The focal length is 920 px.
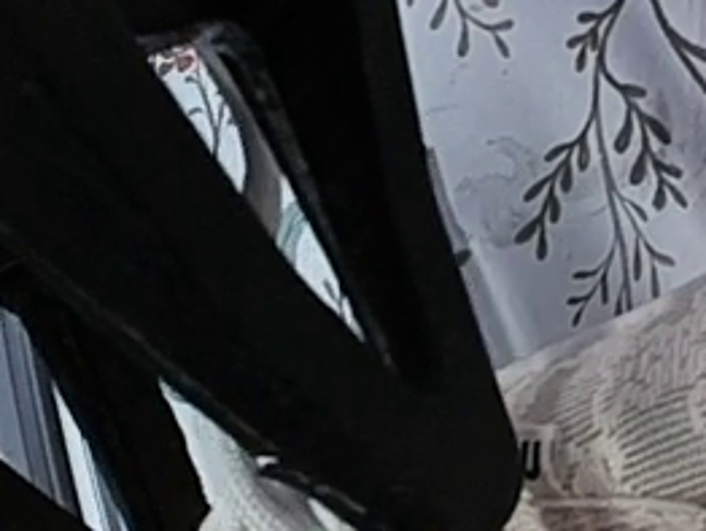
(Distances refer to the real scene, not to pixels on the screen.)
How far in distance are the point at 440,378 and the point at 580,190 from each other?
3.84 inches

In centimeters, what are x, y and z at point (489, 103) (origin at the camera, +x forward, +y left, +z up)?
(19.0, -2.9, 3.4)

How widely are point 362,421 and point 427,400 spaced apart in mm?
10

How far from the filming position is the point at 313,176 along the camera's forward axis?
0.10m

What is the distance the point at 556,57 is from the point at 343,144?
10.4 cm

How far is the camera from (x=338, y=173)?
93 mm

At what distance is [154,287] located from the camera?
2.64 inches

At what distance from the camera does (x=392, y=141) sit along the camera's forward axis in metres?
0.09

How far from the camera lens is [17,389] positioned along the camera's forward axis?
28.2cm

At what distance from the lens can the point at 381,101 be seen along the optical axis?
0.301ft

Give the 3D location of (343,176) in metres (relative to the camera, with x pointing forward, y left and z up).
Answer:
(0.093, 0.001, 0.009)

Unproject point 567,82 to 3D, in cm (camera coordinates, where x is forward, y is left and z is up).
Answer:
(18.0, -4.3, 3.7)

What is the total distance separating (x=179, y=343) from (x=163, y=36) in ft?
0.12

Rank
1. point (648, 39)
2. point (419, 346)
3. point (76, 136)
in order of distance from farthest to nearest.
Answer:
1. point (648, 39)
2. point (419, 346)
3. point (76, 136)

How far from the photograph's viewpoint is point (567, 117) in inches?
7.02

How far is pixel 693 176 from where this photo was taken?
0.527 ft

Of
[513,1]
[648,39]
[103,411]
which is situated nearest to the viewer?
[103,411]

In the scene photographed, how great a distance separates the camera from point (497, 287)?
0.594ft

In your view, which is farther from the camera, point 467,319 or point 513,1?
point 513,1

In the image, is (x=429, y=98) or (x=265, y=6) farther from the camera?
(x=429, y=98)

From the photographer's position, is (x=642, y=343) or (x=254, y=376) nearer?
(x=254, y=376)

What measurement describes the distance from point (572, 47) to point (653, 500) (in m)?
0.11
